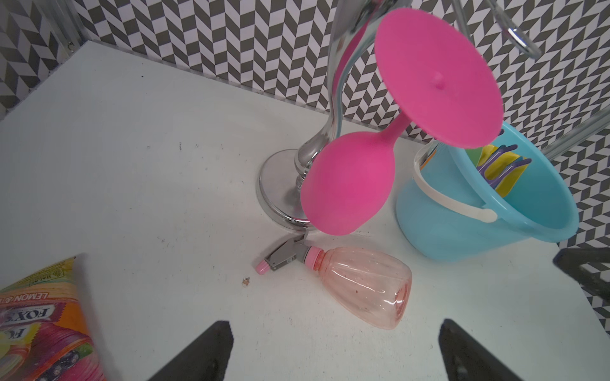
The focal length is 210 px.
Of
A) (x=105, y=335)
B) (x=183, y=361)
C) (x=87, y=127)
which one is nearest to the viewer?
(x=183, y=361)

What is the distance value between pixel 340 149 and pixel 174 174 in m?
0.285

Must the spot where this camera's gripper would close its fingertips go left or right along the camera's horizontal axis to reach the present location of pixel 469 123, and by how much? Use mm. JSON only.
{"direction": "right", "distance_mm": 71}

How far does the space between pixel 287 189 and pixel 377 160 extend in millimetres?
215

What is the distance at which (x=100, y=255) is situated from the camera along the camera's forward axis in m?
0.251

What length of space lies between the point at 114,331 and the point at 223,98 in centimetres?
40.1

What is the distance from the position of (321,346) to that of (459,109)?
0.952 ft

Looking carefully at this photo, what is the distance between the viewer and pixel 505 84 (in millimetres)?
501

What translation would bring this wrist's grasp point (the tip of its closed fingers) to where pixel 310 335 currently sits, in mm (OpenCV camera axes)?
(-9, 118, 186)

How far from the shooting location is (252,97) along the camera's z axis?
0.478 metres

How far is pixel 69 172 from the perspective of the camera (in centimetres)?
28.6

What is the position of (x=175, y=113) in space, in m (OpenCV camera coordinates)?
(-0.261, -0.148, 0.392)

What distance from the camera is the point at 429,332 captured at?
0.335 meters

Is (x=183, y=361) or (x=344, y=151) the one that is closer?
(x=183, y=361)

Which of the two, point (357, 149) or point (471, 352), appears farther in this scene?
point (357, 149)

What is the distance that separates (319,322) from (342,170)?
0.705ft

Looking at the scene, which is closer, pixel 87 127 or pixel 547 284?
pixel 87 127

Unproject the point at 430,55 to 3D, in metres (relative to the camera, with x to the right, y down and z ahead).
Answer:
(0.056, -0.067, 0.106)

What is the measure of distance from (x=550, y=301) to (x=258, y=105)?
2.461ft

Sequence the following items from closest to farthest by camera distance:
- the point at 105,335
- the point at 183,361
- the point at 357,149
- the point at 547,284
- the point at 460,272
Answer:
the point at 183,361 < the point at 357,149 < the point at 105,335 < the point at 460,272 < the point at 547,284

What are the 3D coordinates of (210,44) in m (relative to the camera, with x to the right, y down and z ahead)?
(-0.211, -0.287, 0.421)

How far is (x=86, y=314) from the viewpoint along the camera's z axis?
22.0 centimetres

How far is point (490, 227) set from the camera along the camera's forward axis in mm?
277

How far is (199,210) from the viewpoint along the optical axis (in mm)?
314

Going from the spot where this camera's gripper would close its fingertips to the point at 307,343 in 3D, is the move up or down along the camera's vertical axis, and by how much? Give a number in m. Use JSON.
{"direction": "down", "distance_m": 0.124}

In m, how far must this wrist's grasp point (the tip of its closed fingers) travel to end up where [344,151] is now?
0.119

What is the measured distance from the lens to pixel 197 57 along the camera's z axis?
0.438 metres
